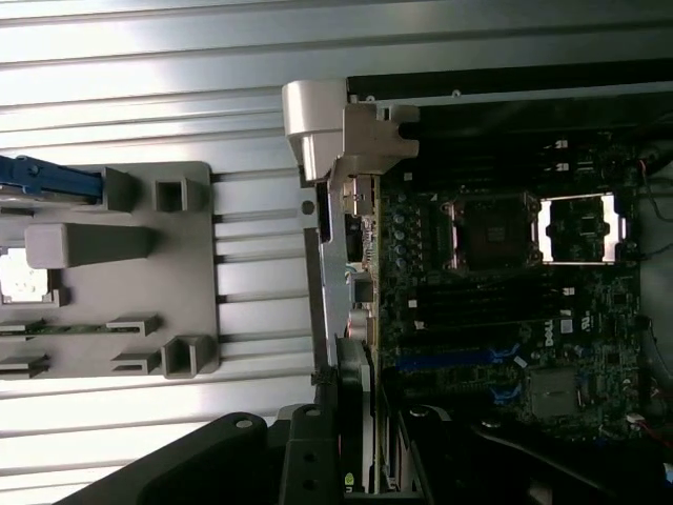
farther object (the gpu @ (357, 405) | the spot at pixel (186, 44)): spot at pixel (186, 44)
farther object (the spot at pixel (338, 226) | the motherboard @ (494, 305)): motherboard @ (494, 305)
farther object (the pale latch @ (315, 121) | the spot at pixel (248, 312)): spot at pixel (248, 312)
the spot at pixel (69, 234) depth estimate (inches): 10.4
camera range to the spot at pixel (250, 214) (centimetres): 40.5
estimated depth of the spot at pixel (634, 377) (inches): 16.0
